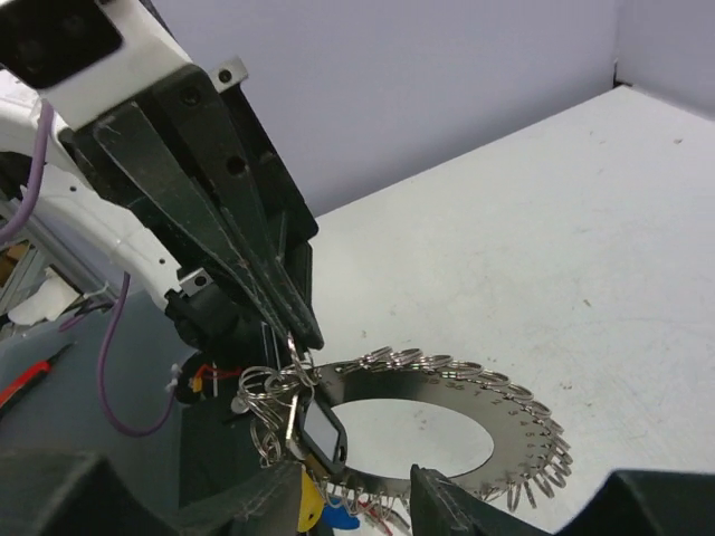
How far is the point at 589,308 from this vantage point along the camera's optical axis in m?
0.474

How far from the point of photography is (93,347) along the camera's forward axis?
713mm

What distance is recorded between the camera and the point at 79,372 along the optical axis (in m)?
0.682

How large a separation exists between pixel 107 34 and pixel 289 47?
1.794ft

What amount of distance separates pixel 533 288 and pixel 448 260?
12.2 cm

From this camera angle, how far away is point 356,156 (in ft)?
2.561

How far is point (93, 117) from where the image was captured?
16.8 centimetres

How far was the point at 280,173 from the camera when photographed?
20.9cm

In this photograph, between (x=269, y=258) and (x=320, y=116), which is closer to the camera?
(x=269, y=258)

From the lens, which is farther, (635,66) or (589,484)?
(635,66)

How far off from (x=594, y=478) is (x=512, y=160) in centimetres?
49.5

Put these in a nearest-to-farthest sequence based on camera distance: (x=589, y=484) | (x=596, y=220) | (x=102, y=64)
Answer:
(x=102, y=64), (x=589, y=484), (x=596, y=220)

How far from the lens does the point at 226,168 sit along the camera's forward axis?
17.1 cm

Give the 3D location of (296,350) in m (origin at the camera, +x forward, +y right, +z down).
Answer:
(0.168, -0.022, 0.032)

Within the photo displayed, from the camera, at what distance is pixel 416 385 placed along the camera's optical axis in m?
0.178

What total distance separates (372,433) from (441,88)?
0.568 m

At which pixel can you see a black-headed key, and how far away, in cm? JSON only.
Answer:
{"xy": [321, 432], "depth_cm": 17.2}

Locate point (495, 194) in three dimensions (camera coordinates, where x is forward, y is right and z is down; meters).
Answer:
(0.666, 0.212, -0.108)

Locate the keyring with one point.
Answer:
(453,386)
